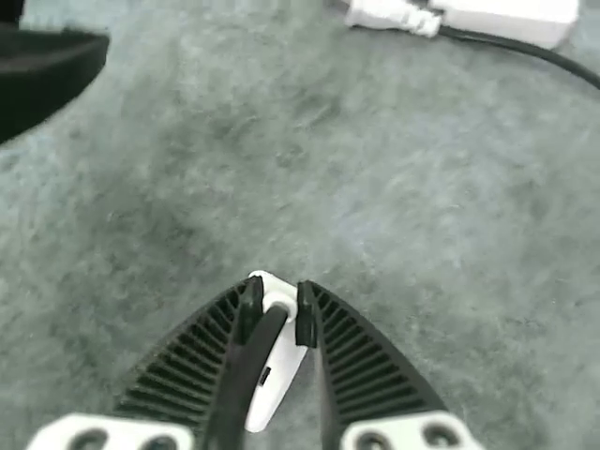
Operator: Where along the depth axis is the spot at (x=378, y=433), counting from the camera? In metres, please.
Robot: 0.073 metres
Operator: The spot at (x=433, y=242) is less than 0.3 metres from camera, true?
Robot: Yes
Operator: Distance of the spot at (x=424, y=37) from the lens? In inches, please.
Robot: 7.7 inches
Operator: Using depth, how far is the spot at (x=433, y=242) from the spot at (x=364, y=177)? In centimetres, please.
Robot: 3.9 centimetres
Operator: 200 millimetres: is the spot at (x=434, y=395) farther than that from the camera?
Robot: No
